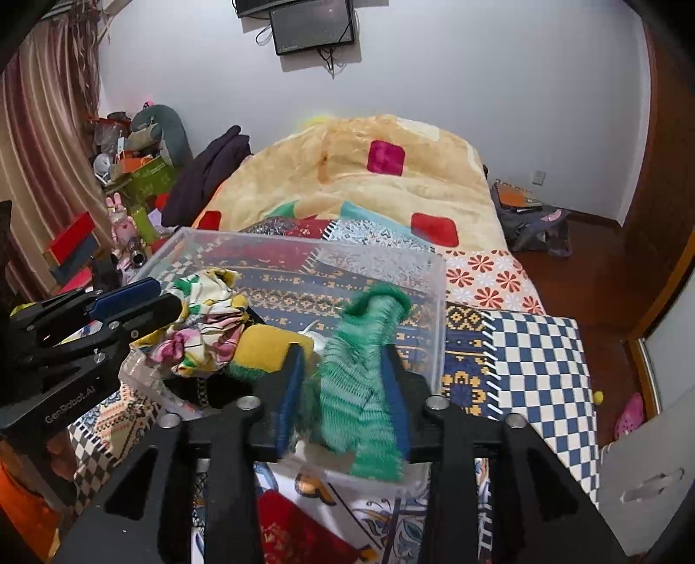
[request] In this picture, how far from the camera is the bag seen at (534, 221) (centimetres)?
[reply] 99.2 centimetres
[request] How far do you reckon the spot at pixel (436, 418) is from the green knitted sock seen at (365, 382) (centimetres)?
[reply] 4.4 centimetres
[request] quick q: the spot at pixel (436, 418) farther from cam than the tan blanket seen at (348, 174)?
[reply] No
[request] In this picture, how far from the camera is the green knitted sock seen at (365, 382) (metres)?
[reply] 0.111 metres
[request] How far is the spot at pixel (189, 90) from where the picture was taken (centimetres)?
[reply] 112.5 centimetres
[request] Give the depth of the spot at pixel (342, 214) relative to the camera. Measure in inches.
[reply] 17.0 inches
